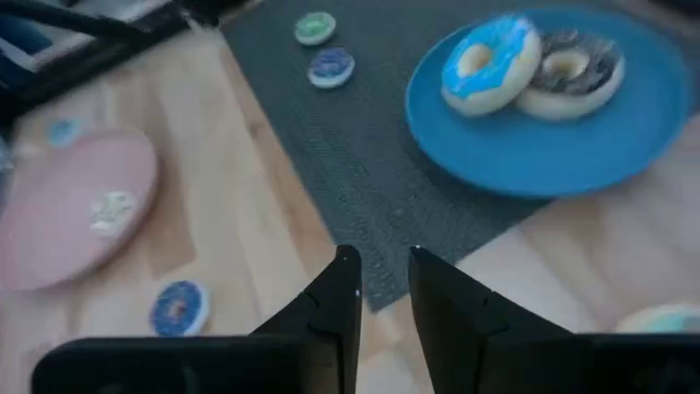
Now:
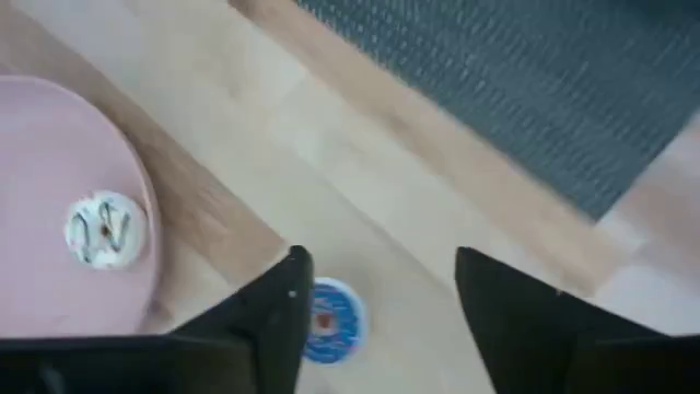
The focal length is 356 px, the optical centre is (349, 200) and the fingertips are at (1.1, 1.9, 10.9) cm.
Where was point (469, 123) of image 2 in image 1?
[330, 228]
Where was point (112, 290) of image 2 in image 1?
[84, 245]
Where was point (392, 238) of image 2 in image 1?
[250, 275]
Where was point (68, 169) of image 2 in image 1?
[123, 177]
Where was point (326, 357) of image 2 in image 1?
[163, 330]
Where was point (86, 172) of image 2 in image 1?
[130, 182]
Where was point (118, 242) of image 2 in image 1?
[112, 217]
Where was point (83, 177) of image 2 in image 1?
[125, 181]
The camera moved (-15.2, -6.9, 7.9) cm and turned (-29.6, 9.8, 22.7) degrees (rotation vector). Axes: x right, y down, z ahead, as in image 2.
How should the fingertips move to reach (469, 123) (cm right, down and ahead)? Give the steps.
Same point in image 1: (330, 228)
Lens distortion: small
With the camera's turn undone = (330, 228) rotated by (29.6, -9.8, -22.7) degrees = (238, 56)
Parallax in x = 238 - 469 = -231 px
Pixels from centre = 238 - 349 = -111 px
Depth = (focal length × move right - pixels from centre × move ahead) / parallax = (356 × (-15.2) - (-111) × 7.9) / (-231) = (-5411.2 - (-876.9)) / (-231) = -4534.3 / (-231) = 19.6 cm
Right of the camera = (x - centre x) × depth / focal length = (469 - 349) × 19.6 / 356 = 6.6 cm
Down from the camera = (y - centre y) × depth / focal length = (123 - 200) × 19.6 / 356 = -4.2 cm
Offset = (right, down, depth) - fingertips = (6.6, -4.2, 19.6) - (1.1, 1.9, 10.9) = (5.5, -6.1, 8.7) cm
Between the fingers? no
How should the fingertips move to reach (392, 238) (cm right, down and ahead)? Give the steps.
Same point in image 1: (250, 275)
Lens distortion: small
With the camera's turn undone = (250, 275) rotated by (29.6, -9.8, -22.7) degrees = (183, 138)
Parallax in x = 183 - 392 = -209 px
Pixels from centre = 183 - 349 = -166 px
Depth = (focal length × move right - pixels from centre × move ahead) / parallax = (356 × (-15.2) - (-166) × 7.9) / (-209) = (-5411.2 - (-1311.4)) / (-209) = -4099.8 / (-209) = 19.6 cm
Right of the camera = (x - centre x) × depth / focal length = (392 - 349) × 19.6 / 356 = 2.4 cm
Down from the camera = (y - centre y) × depth / focal length = (238 - 200) × 19.6 / 356 = 2.1 cm
Offset = (right, down, depth) - fingertips = (2.4, 2.1, 19.6) - (1.1, 1.9, 10.9) = (1.3, 0.2, 8.7) cm
Between the fingers? no
